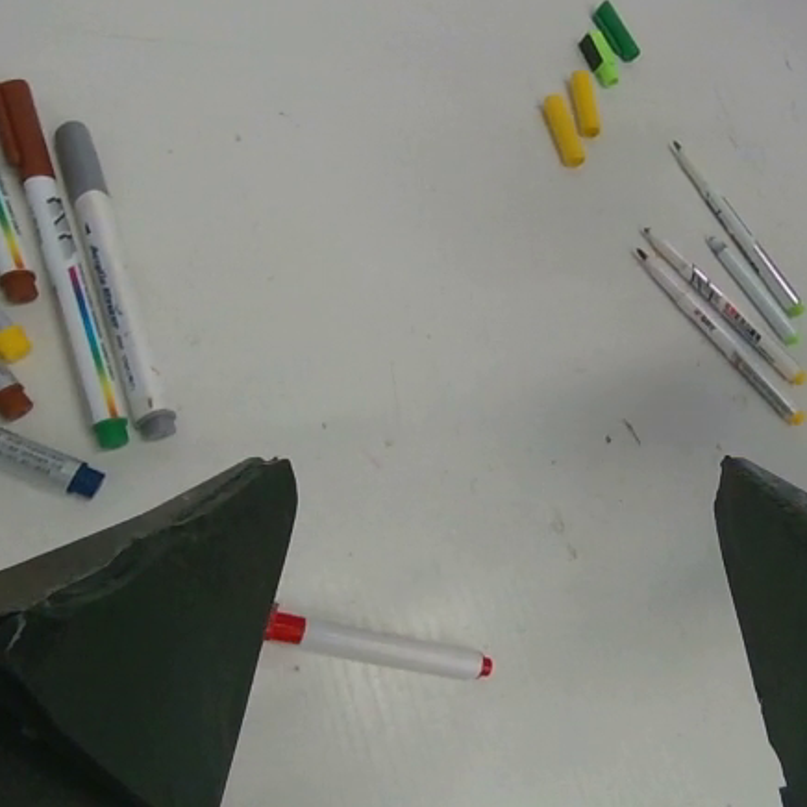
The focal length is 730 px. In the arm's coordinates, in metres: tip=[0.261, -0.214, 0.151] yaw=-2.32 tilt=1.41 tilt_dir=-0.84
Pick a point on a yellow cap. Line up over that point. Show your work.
Yellow cap: pixel (12, 345)
Going straight down, the gripper lands at: (311, 598)
Error right in the image ≈ -0.109 m
Error up in the image ≈ 0.063 m
Image right, in the arm's axes = (cos(yaw), sin(yaw)) = (cos(-2.32), sin(-2.32)) = (-0.681, -0.732)
Image up, in the arm's axes = (-sin(yaw), cos(yaw)) = (0.732, -0.681)
Move = error right × image right + error up × image up = -0.109 × (-0.681, -0.732) + 0.063 × (0.732, -0.681) = (0.120, 0.037) m
Target = tip + move = (0.261, -0.214) + (0.120, 0.037) = (0.381, -0.177) m
Length of the move = √(0.120² + 0.037²) = 0.126 m
Already lined up (within 0.02 m)? 0.126 ≥ 0.02, so no
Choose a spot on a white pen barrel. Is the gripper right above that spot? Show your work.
White pen barrel: pixel (341, 641)
Going straight down, the gripper lands at: (311, 598)
Error right in the image ≈ 0.011 m
Error up in the image ≈ -0.013 m
Image right, in the arm's axes = (cos(yaw), sin(yaw)) = (cos(-2.32), sin(-2.32)) = (-0.681, -0.732)
Image up, in the arm's axes = (-sin(yaw), cos(yaw)) = (0.732, -0.681)
Move = error right × image right + error up × image up = 0.011 × (-0.681, -0.732) + (-0.013) × (0.732, -0.681) = (-0.017, 0.001) m
Target = tip + move = (0.261, -0.214) + (-0.017, 0.001) = (0.244, -0.213) m
Length of the move = √((-0.017)² + 0.001²) = 0.017 m
Lined up (within 0.02 m)? 0.017 < 0.02, so yes
